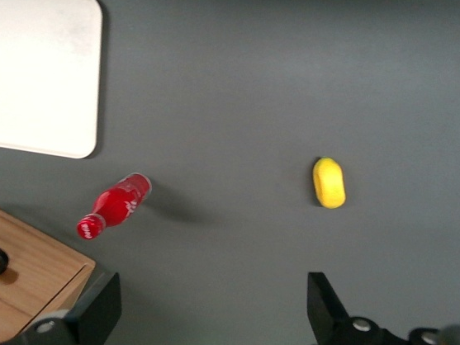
**Imagine a barrier running down the left edge of the frame. Which would be nearer to it sideways, the lemon or the bottle at (119, 201)?
a: the bottle
b: the lemon**
a

**Rotate the picture 270 degrees clockwise. Does the lemon end up below or above the bottle at (119, 201)?
a: above
b: below**
a

